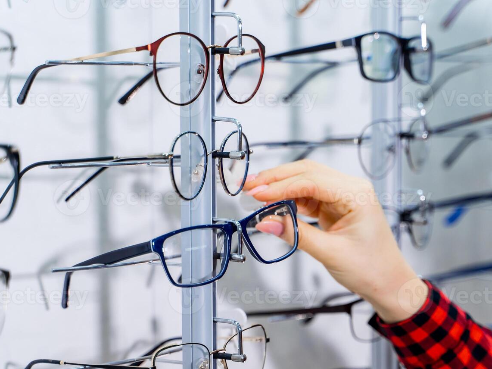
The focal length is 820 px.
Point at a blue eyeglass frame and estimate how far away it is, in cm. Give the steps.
Pixel: (159, 251)
Edges: (52, 271), (297, 223)
Size in the image = √((297 − 52)² + (271 − 223)²) = 250 px
Actual size ≈ 16.1 cm
Distance from the camera = focal length × actual size ÷ size in the image = 820 × 16.1 ÷ 250 = 52.8 cm
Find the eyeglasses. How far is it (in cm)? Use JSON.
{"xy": [177, 366], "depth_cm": 54.8}
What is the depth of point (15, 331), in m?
0.59
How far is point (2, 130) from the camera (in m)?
0.57
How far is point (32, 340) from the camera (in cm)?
60.0
